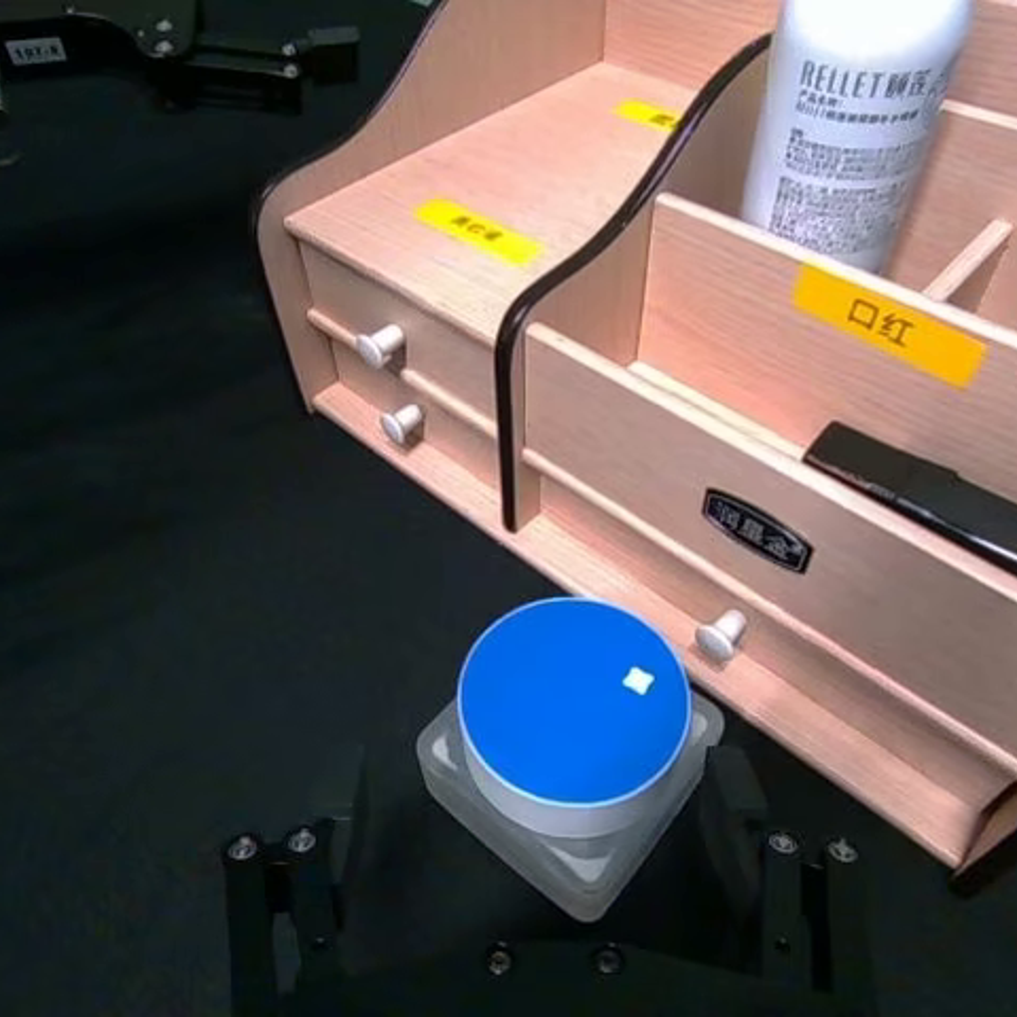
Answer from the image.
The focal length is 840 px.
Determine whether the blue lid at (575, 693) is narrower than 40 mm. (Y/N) N.
